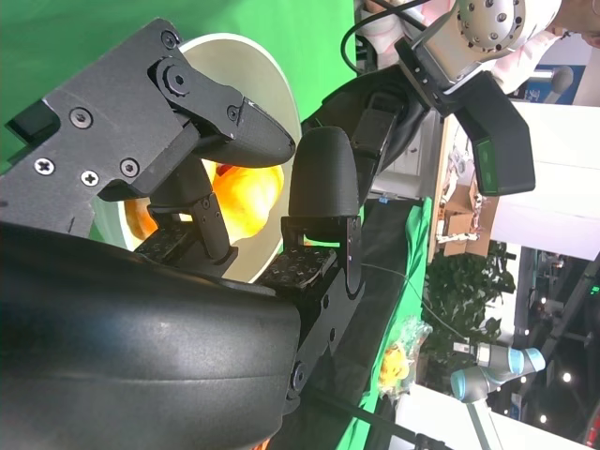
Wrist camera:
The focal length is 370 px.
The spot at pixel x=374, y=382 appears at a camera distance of 1.01 m.
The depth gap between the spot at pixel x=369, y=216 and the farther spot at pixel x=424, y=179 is 0.95 m.
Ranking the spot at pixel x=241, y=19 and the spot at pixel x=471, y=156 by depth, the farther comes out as the spot at pixel x=471, y=156.
